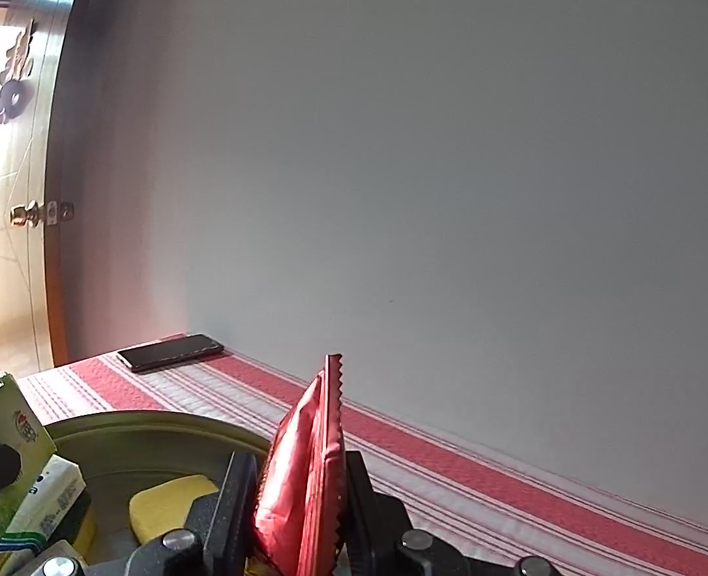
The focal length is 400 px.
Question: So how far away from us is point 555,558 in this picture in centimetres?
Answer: The depth is 24.8 cm.

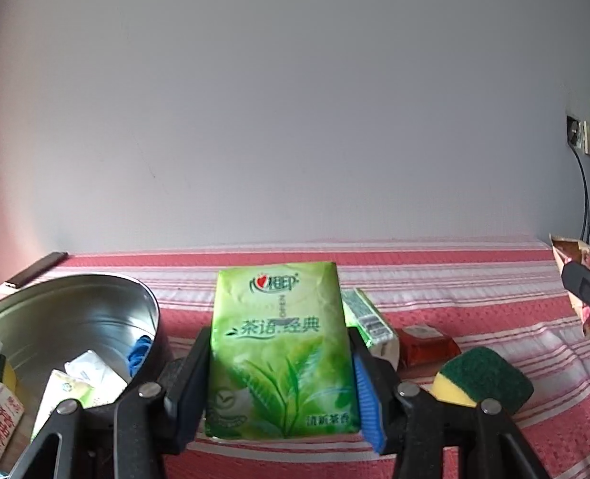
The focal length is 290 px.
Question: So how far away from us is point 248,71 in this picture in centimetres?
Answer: The depth is 40.1 cm.

